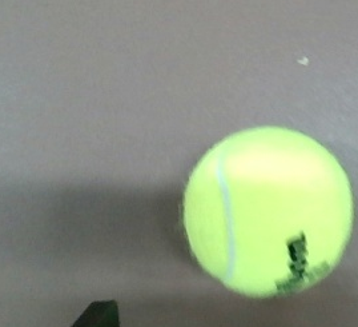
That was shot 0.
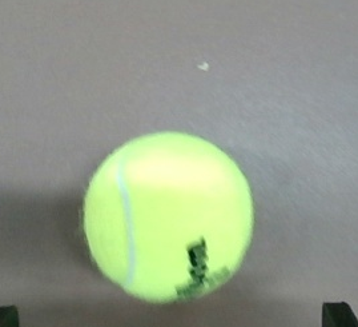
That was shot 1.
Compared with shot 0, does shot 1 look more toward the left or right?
right

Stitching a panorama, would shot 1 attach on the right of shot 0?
yes

